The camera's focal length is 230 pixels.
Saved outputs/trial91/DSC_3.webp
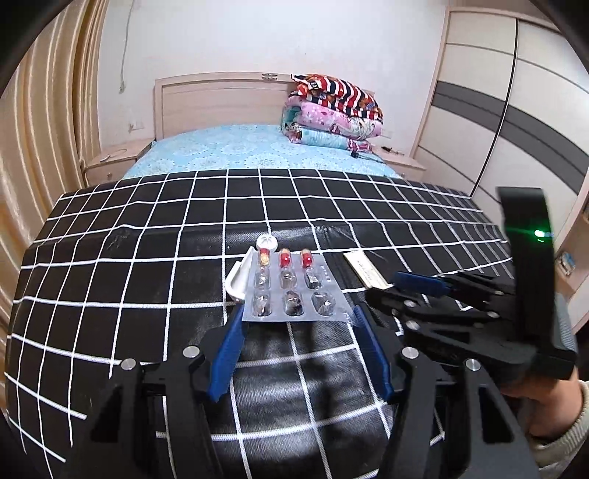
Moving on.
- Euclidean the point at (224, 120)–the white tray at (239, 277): 1.75 m
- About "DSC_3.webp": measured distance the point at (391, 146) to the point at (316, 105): 1.12 m
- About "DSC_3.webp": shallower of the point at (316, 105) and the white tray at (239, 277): the white tray at (239, 277)
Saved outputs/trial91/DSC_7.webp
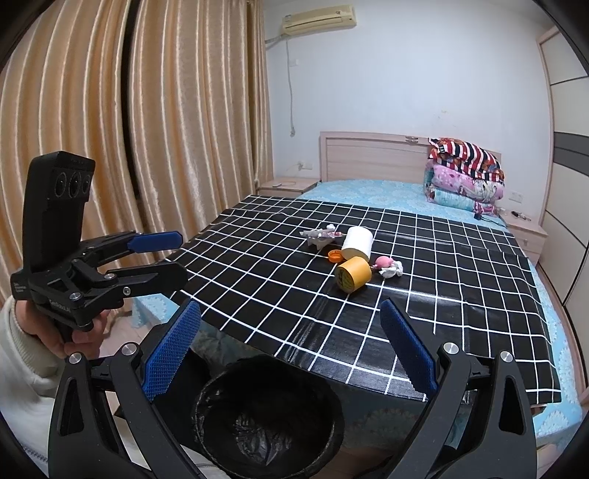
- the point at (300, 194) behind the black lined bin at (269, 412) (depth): 1.63 m
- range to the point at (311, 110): 2.02 m
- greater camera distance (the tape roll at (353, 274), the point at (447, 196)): the point at (447, 196)
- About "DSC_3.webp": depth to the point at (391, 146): 1.96 m
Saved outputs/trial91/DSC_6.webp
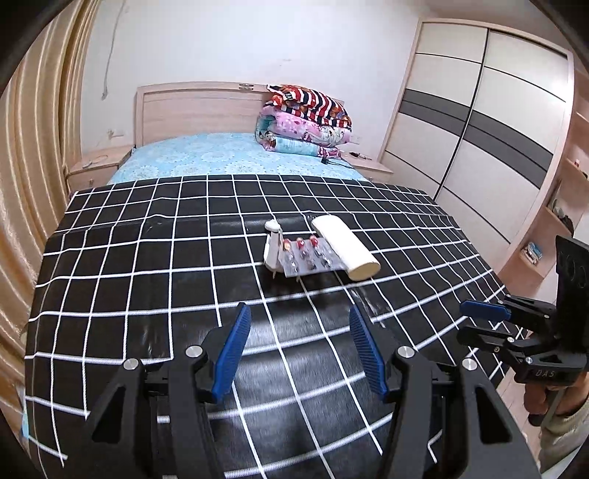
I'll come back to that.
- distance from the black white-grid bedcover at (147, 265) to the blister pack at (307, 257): 0.18 m
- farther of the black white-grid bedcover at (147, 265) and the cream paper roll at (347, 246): the cream paper roll
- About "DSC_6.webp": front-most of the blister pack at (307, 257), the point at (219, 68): the blister pack at (307, 257)
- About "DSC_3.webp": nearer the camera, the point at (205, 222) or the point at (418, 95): the point at (205, 222)
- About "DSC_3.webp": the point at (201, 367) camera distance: 0.07 m
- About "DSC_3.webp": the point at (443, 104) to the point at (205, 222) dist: 2.37 m
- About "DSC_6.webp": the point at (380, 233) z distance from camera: 0.37 m
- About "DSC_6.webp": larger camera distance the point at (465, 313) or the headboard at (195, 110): the headboard at (195, 110)
